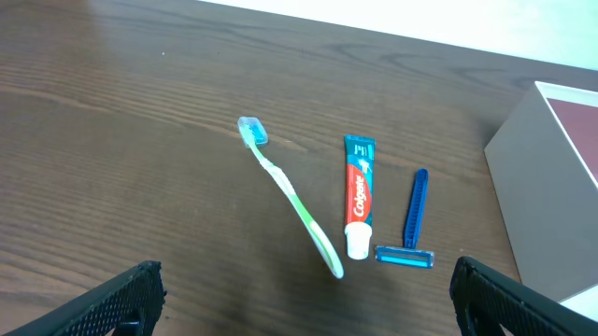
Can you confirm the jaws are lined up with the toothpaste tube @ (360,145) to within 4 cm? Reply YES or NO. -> NO
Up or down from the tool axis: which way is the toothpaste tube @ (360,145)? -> down
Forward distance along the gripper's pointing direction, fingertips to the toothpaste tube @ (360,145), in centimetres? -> around 22.6 cm
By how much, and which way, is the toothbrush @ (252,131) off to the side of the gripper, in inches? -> left 2.0 in
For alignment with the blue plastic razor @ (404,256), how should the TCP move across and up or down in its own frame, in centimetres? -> right 8.3 cm and down 9.7 cm
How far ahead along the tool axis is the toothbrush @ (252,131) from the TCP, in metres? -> around 0.232 m
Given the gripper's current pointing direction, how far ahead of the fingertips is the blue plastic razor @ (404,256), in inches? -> around 4.6 in
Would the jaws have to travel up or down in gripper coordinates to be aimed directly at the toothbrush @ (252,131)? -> down
